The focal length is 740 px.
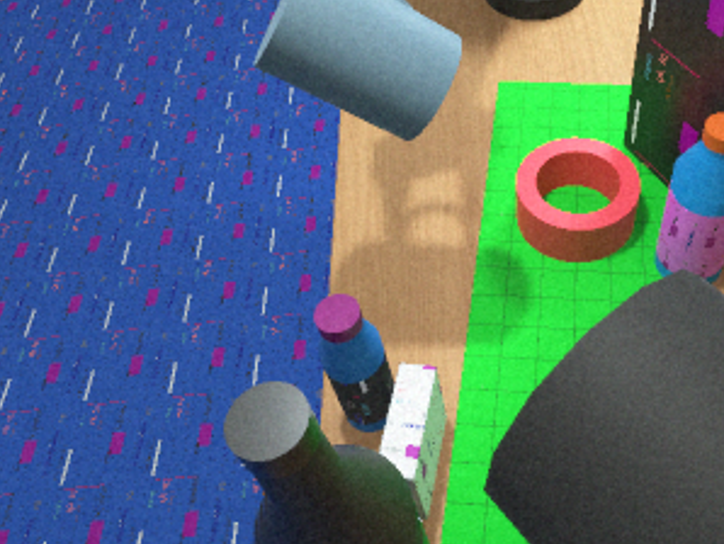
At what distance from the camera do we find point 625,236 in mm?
637

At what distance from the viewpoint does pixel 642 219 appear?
0.66 metres

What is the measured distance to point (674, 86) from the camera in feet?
1.94

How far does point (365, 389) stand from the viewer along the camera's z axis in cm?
53.7

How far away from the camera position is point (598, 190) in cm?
68.5

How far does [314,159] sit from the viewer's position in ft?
5.83

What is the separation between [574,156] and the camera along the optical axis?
0.67m
